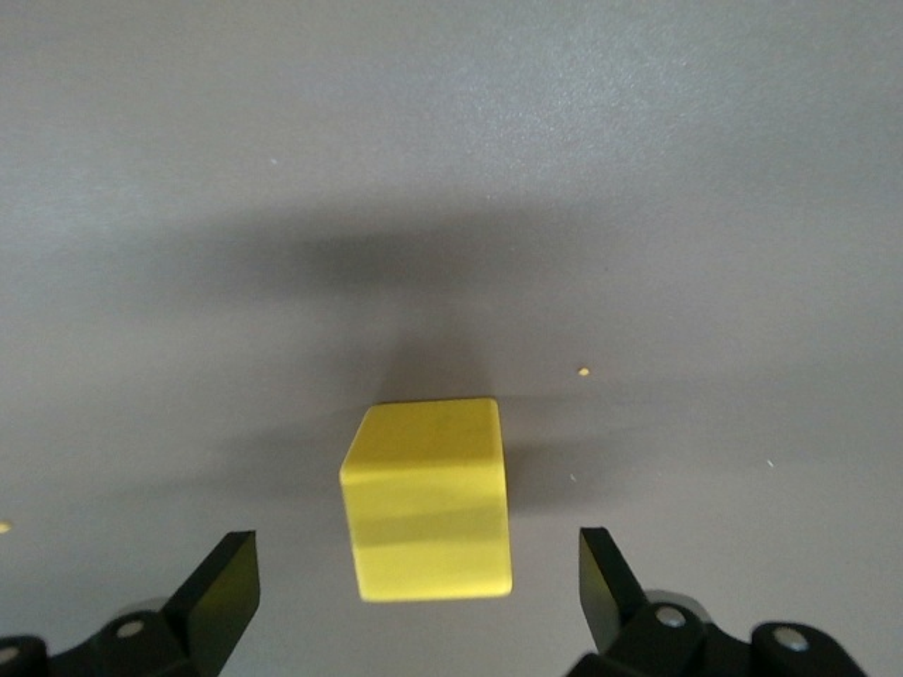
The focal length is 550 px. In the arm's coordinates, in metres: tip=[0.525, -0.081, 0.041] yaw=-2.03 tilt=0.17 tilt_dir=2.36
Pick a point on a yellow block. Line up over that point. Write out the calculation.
Yellow block: pixel (426, 499)
Spot straight below the gripper: (420, 527)
Gap right in the picture ≈ 0.002 m
Gap up in the picture ≈ 0.009 m
Picture right, in the arm's axes = (cos(yaw), sin(yaw)) = (cos(-2.03), sin(-2.03)) = (-0.443, -0.896)
Picture up, in the arm's axes = (-sin(yaw), cos(yaw)) = (0.896, -0.443)
Move = gap right × picture right + gap up × picture up = 0.002 × (-0.443, -0.896) + 0.009 × (0.896, -0.443) = (0.007, -0.006) m
Goal = tip + move = (0.525, -0.081) + (0.007, -0.006) = (0.532, -0.087) m
Length of the move = √(0.007² + (-0.006)²) = 0.009 m
Lined up already (within 0.02 m)? 0.009 < 0.02, so yes
